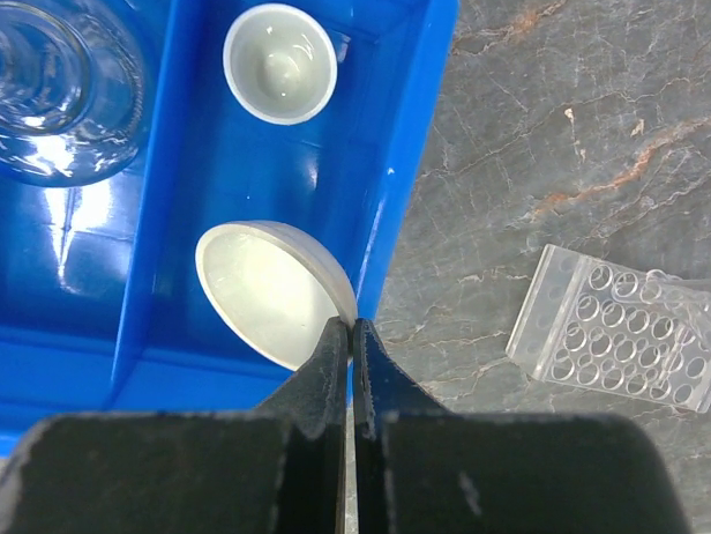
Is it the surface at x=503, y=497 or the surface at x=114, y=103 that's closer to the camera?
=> The surface at x=503, y=497
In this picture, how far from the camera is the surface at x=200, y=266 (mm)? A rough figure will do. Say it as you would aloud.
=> One hundred fifty-six millimetres
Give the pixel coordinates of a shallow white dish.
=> x=268, y=290
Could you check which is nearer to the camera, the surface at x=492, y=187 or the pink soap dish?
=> Not visible
